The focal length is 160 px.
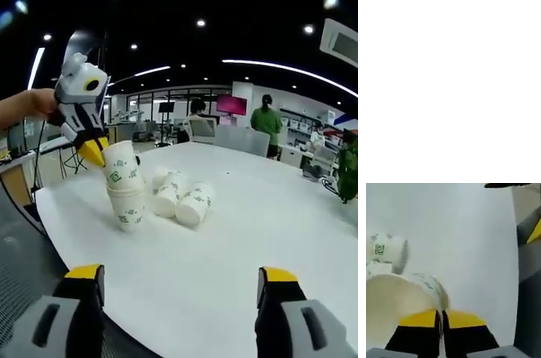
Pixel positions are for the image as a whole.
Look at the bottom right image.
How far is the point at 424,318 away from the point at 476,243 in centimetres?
25.4

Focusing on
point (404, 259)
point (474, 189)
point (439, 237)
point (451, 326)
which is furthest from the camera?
point (474, 189)

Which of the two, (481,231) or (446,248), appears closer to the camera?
(446,248)

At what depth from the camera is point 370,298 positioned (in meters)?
0.107

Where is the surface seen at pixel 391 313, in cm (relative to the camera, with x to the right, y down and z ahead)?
(-4.5, 3.4, 11.4)

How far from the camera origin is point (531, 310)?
0.297 metres

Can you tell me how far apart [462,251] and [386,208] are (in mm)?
218

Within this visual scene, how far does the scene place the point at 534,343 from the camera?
255mm

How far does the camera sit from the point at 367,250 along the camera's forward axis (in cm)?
23.5

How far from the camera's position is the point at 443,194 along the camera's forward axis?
0.393 m

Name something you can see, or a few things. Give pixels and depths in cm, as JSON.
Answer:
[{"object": "white paper cup", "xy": [391, 307], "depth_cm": 11.3}, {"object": "long white table", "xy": [421, 187], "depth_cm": 40.3}]

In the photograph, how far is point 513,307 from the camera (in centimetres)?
27.1

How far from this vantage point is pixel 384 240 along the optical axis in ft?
0.793

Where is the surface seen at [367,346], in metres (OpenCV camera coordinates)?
(-0.131, 0.132, 0.217)

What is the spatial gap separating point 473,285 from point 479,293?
0.058 feet

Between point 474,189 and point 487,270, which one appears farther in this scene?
point 474,189

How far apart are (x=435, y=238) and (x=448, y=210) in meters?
0.089

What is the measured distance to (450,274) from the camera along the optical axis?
0.957 feet
